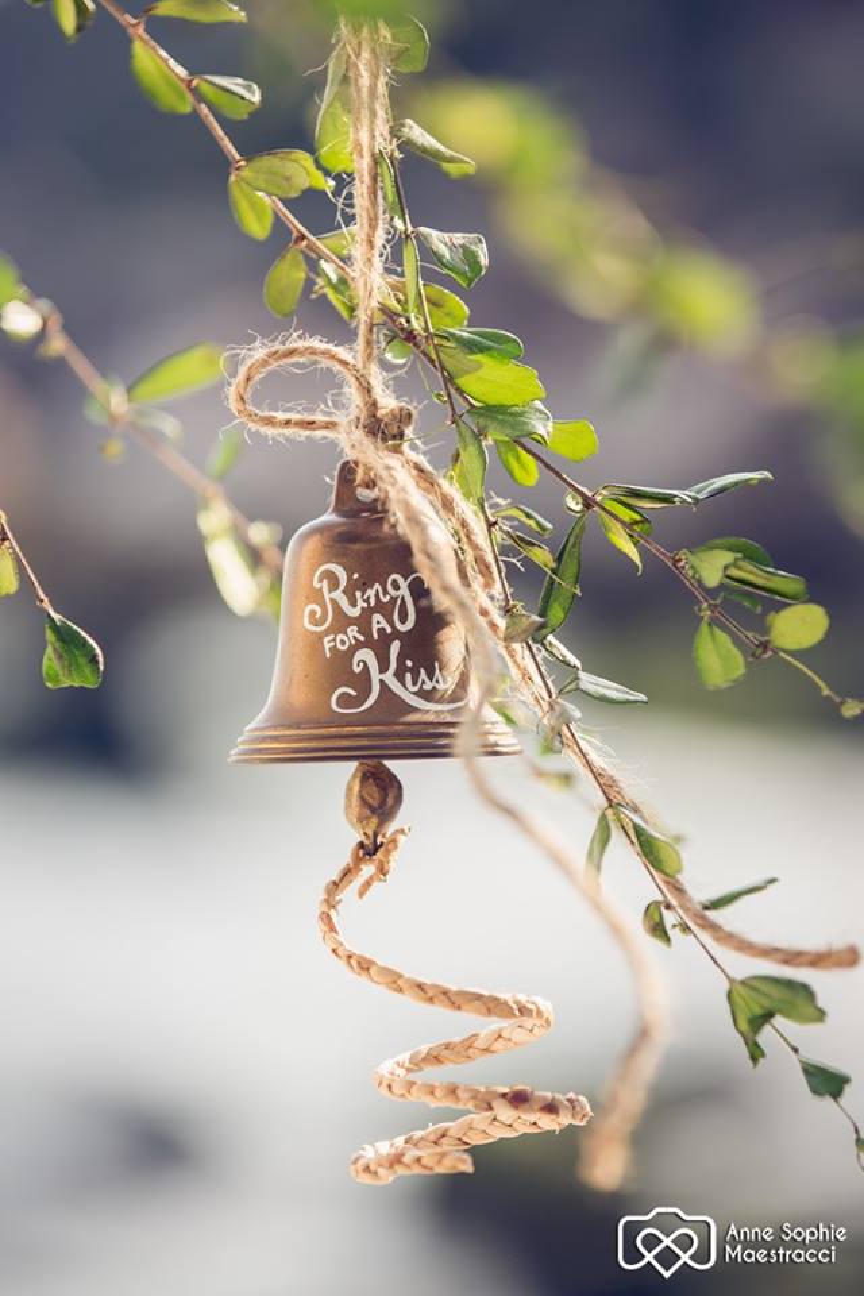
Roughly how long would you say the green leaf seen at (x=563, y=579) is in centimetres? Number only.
2.6
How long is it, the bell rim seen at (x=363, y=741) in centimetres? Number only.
6.0
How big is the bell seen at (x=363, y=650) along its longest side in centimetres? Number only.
6.5
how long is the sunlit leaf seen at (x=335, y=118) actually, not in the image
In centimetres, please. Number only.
2.6
